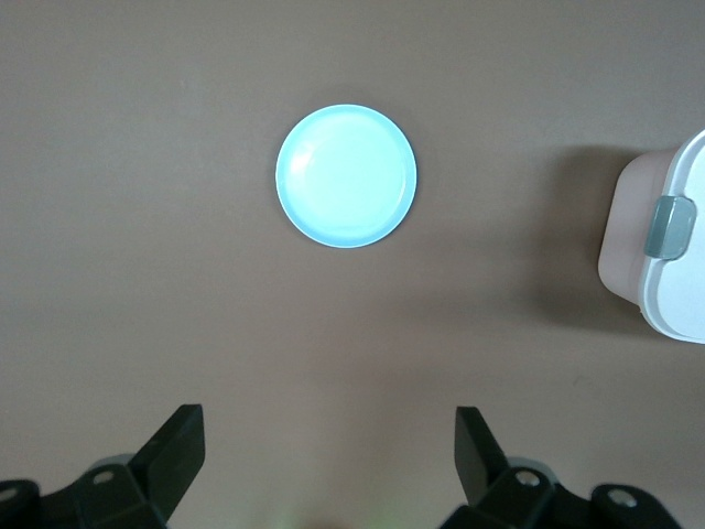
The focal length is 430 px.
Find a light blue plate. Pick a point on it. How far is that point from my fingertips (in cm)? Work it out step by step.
Where the fingertips would meet: pixel (329, 430), depth: about 16.4 cm
Light blue plate: pixel (346, 164), depth: about 57.4 cm
Forward = object depth - fingertip depth = 57.4 - 16.4 = 41.0 cm
Right of the fingertips: about -0.3 cm
Down from the fingertips: about -20.3 cm
Distance = sqrt(forward^2 + right^2 + down^2) = sqrt(41.0^2 + (-0.3)^2 + (-20.3)^2) = 45.8 cm
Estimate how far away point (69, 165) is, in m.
0.580
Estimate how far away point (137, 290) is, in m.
0.614
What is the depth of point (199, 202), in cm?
59.0
